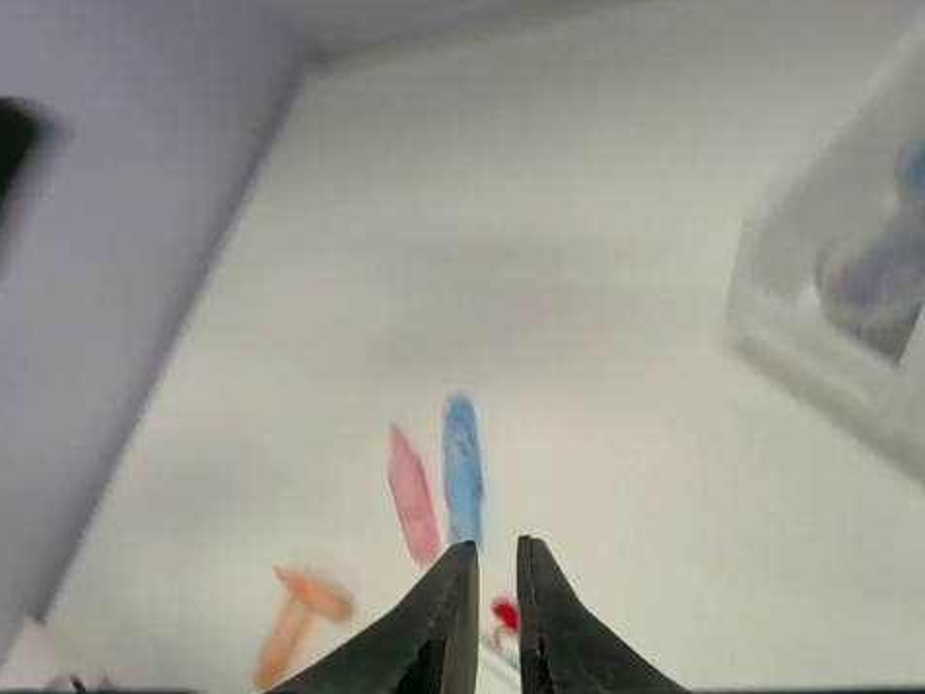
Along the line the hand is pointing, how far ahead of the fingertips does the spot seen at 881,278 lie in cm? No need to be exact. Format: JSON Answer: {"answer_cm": 22}
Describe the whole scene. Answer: A blurry view looks past two dark gripper fingers onto a white surface beside a greyish-lavender area. Pink, blue, orange and red items lie near the gripper, the orange one shaped like a hammer. On the right is a pale, see-through container with some colorful things in it.
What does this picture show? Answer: It shows a dark gripper above a white surface with a few small colorful toy-like objects and a pale bin on it.
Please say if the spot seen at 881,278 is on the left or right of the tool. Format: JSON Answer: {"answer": "right"}
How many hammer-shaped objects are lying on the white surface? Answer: There is one hammer-shaped object on the surface.
